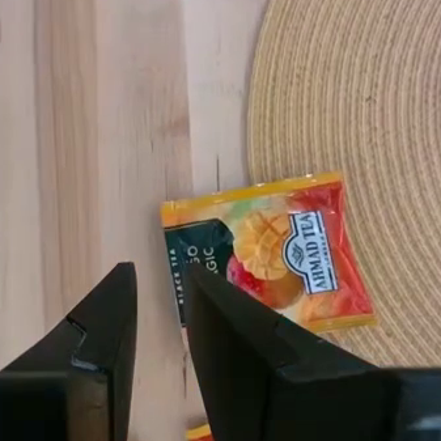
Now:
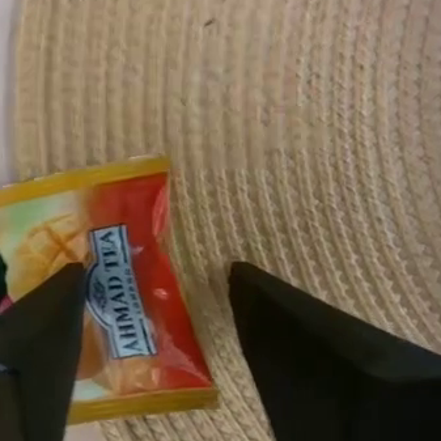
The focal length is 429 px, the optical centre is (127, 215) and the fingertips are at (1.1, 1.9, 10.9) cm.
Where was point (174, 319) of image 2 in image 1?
[349, 269]
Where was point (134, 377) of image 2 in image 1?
[318, 308]
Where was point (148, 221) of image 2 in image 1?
[334, 208]
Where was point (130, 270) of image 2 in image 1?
[324, 237]
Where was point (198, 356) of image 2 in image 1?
[364, 292]
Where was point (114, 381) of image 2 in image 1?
[305, 308]
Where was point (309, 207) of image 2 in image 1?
out of view
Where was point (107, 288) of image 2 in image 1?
[305, 249]
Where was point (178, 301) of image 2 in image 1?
[353, 258]
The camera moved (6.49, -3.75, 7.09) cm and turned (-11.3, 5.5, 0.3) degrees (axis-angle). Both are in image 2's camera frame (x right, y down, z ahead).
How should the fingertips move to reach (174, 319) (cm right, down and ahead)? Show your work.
In image 1: (349, 269)
Lens distortion: small
Without the rotation = (349, 269) rotated by (11.3, -5.5, -0.3) degrees = (298, 182)
Parallax in y = 182 - 319 = -137 px
Pixels from centre = 182 - 215 = -33 px
Depth = (focal length · move down - pixels from centre · move ahead) / parallax = (429 · (-3.75) - (-33) · 7.09) / (-137) = (-1608.75 - (-233.97)) / (-137) = -1374.78 / (-137) = 10.0 cm
Right of the camera = (x - centre x) · depth / focal length = (174 - 127) · 10.0 / 429 = 1.1 cm
Down from the camera = (y - centre y) · depth / focal length = (319 - 215) · 10.0 / 429 = 2.4 cm
From the fingertips = (right, down, depth) - fingertips = (1.1, 2.4, 10.0) - (1.1, 1.9, 10.9) = (0.0, 0.5, -0.9) cm
Would closing now pinch that exact spot? yes
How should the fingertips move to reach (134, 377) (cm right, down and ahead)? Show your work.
In image 1: (318, 308)
Lens distortion: small
Without the rotation = (318, 308) rotated by (11.3, -5.5, -0.3) degrees = (267, 219)
Parallax in y = 219 - 377 = -158 px
Pixels from centre = 219 - 215 = 4 px
Depth = (focal length · move down - pixels from centre · move ahead) / parallax = (429 · (-3.75) - 4 · 7.09) / (-158) = (-1608.75 - 28.36) / (-158) = -1637.11 / (-158) = 10.4 cm
Right of the camera = (x - centre x) · depth / focal length = (134 - 127) · 10.4 / 429 = 0.2 cm
Down from the camera = (y - centre y) · depth / focal length = (377 - 215) · 10.4 / 429 = 3.9 cm
From the fingertips = (right, down, depth) - fingertips = (0.2, 3.9, 10.4) - (1.1, 1.9, 10.9) = (-0.9, 2.0, -0.5) cm
Would closing now pinch that exact spot? maybe
